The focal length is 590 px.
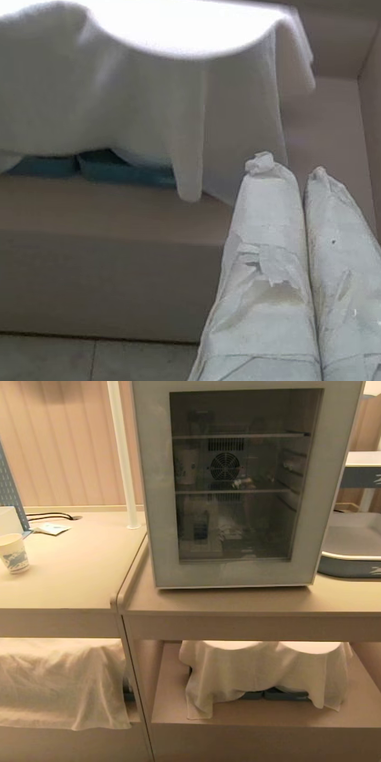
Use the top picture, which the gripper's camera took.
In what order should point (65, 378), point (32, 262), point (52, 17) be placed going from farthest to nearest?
point (65, 378) → point (32, 262) → point (52, 17)

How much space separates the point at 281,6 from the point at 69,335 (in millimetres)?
836

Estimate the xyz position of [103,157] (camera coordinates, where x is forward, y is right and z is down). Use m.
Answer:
(0.825, -0.115, -0.042)

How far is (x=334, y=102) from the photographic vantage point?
984 millimetres

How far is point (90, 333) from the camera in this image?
1086 mm

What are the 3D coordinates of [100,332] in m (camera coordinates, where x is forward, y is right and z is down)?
(1.084, -0.161, 0.258)

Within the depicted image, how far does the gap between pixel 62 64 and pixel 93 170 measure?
0.577ft

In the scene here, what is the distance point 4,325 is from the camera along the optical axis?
1.078 m

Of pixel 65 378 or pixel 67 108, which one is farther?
pixel 65 378

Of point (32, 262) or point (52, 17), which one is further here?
point (32, 262)

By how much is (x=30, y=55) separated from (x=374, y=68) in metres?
0.527

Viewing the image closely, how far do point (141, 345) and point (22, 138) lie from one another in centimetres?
52.5

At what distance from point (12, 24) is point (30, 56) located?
0.126 feet

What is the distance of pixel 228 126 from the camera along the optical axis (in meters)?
0.721

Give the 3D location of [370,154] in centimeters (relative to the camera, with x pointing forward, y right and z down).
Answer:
(90.4, 28.0, -5.6)

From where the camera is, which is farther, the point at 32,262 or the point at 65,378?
the point at 65,378

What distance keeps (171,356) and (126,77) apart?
24.68 inches

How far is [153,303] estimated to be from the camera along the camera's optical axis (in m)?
0.978

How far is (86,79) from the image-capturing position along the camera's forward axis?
69.5 centimetres

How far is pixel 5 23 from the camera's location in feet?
2.189

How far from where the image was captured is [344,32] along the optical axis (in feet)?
3.099

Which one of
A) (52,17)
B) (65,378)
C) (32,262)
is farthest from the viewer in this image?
(65,378)

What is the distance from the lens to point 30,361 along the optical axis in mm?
1107
